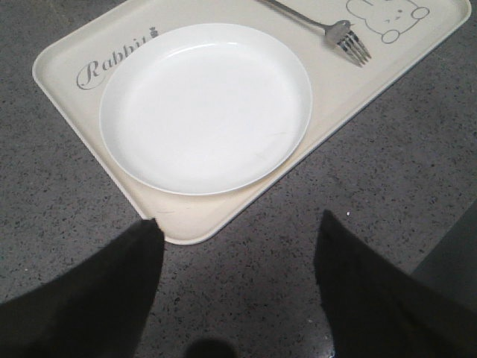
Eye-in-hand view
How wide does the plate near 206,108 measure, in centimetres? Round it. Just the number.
18
